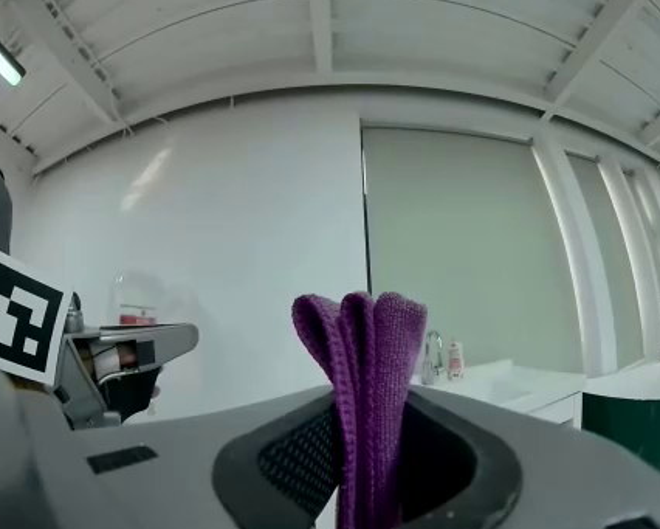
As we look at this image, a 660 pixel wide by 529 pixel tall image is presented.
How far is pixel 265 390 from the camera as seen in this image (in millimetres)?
1061

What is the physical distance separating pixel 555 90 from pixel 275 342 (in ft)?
9.002

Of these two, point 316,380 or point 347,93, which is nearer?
point 316,380

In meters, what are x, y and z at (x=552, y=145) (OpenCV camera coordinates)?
(1.823, -1.047, 1.306)

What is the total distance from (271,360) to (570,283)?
2.070 meters

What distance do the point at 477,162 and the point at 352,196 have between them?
107.2 centimetres

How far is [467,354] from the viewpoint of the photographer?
1.144 m

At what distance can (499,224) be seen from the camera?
1.329 m

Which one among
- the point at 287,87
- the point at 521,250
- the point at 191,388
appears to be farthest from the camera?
the point at 287,87

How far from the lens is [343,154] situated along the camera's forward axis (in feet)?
4.526

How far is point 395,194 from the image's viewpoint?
56.68 inches

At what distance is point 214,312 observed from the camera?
1187 millimetres

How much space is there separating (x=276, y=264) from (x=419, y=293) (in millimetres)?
805

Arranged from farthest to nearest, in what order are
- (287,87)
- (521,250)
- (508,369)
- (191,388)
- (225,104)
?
(225,104) → (287,87) → (521,250) → (191,388) → (508,369)

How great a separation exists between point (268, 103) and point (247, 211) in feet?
3.052

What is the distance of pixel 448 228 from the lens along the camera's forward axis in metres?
1.350

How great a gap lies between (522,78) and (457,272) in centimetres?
174.5

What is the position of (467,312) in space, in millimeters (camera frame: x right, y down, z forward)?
(799, 287, 1206)

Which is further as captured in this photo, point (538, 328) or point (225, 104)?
point (225, 104)

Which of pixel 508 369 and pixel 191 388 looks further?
pixel 191 388

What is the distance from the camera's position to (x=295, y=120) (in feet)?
4.902

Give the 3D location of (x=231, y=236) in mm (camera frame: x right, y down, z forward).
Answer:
(-553, -155, 1292)

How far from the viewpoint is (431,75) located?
1.278m
